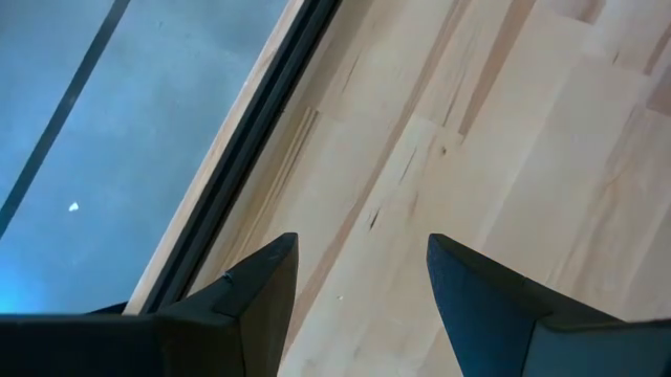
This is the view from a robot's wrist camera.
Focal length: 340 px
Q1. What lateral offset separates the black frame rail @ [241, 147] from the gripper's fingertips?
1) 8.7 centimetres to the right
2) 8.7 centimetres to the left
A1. 2

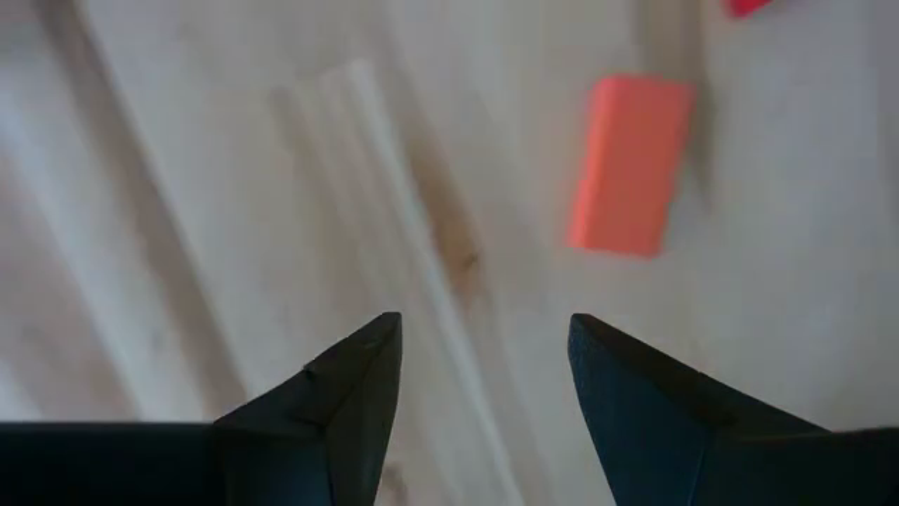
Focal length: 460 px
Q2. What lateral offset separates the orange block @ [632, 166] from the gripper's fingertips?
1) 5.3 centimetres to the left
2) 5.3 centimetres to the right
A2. 2

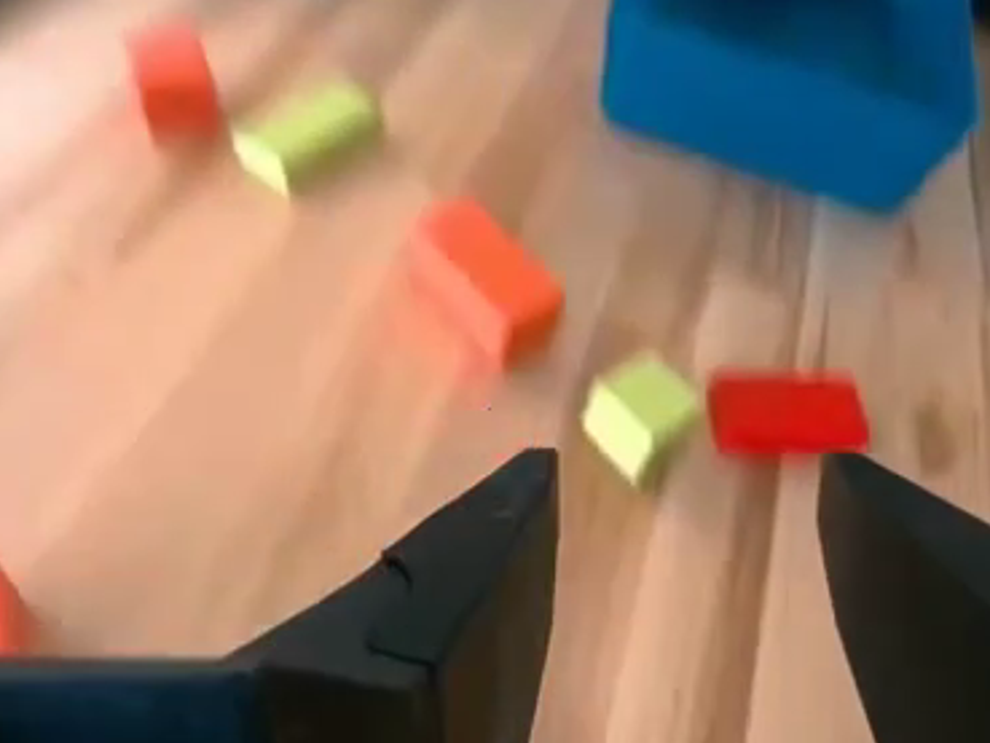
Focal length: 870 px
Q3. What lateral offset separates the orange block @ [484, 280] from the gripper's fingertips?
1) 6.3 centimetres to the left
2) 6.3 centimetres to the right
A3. 1

